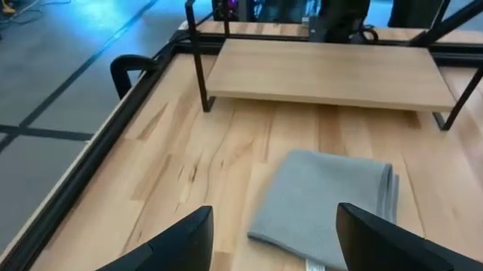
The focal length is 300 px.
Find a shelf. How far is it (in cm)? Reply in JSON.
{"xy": [325, 74], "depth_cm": 51.4}
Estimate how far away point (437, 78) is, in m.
0.500
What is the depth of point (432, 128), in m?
0.480
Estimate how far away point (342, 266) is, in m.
0.312
